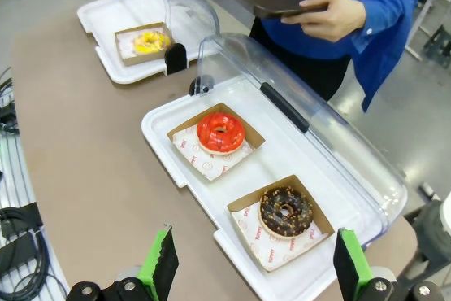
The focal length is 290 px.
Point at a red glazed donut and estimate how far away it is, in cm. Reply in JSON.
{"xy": [220, 132], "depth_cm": 55.5}
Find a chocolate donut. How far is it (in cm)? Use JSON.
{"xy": [279, 199], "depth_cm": 49.5}
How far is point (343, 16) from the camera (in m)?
0.421
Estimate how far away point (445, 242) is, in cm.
110.2
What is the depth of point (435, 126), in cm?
217.1
